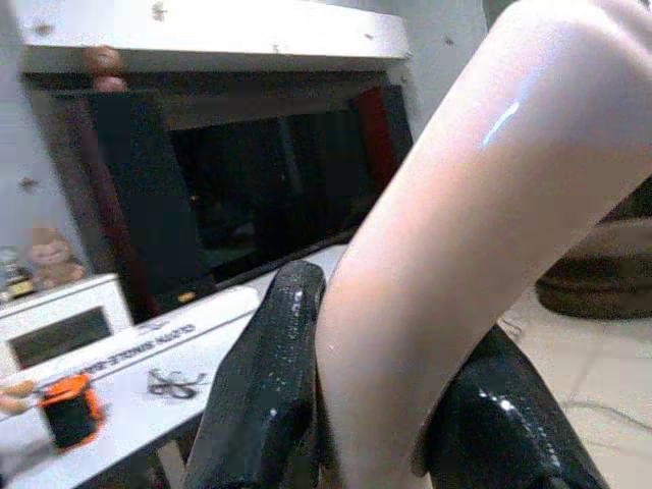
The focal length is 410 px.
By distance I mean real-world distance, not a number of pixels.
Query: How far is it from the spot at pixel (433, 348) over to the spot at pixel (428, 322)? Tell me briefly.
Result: Estimated: 0.4 centimetres.
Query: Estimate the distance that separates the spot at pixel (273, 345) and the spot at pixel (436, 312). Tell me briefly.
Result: 2.4 centimetres
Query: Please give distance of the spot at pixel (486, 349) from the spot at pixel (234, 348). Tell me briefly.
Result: Around 4.0 centimetres, point to point.
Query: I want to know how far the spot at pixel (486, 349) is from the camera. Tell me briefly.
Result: About 6.6 centimetres.
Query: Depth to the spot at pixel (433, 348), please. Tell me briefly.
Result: Approximately 6.0 centimetres.
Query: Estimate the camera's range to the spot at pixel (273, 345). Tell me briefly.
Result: That's 5.9 centimetres.
